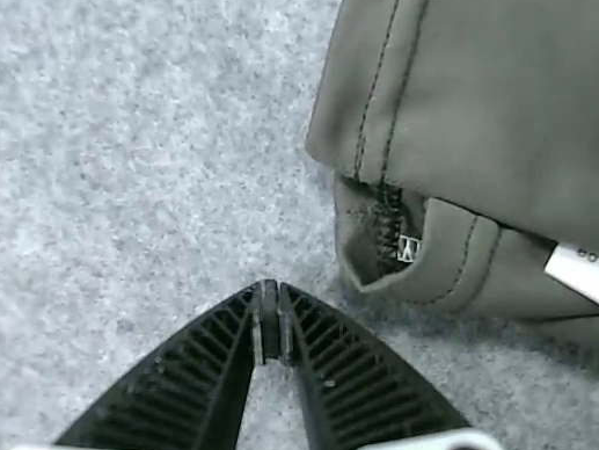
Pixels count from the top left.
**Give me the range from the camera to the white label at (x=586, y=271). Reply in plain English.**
The camera is 119 millimeters from the white label at (x=586, y=271).

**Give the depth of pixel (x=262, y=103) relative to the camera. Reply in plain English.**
It's roughly 129 millimeters from the lens.

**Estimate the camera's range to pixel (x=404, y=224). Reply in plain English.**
The depth is 124 millimeters.

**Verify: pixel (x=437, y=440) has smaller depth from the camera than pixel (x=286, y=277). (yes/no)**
Yes

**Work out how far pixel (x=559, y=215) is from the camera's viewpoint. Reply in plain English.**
Somewhere near 117 millimeters.

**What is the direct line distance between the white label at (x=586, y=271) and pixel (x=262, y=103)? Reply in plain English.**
About 84 millimeters.

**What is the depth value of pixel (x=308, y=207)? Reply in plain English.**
Close to 131 millimeters.

